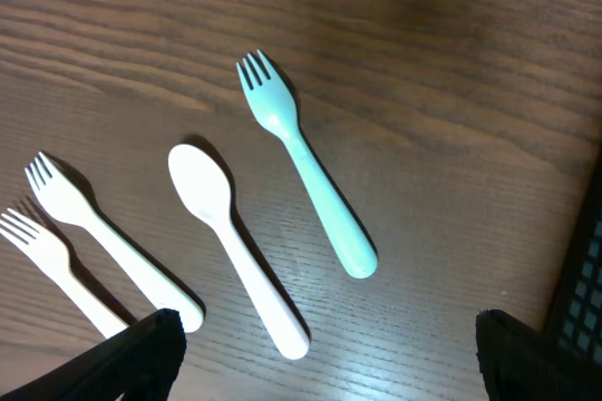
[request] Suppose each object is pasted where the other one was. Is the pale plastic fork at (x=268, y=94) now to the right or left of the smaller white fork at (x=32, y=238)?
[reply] left
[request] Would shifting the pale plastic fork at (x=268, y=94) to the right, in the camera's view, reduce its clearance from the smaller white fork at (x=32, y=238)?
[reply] no
